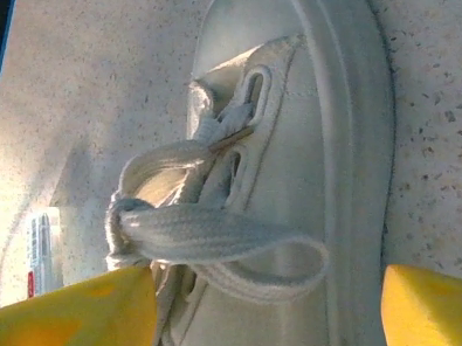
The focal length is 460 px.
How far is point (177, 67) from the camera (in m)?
0.308
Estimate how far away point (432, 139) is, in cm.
17.6
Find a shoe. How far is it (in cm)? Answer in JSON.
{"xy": [253, 216], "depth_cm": 15.9}
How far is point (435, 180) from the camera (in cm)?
17.3
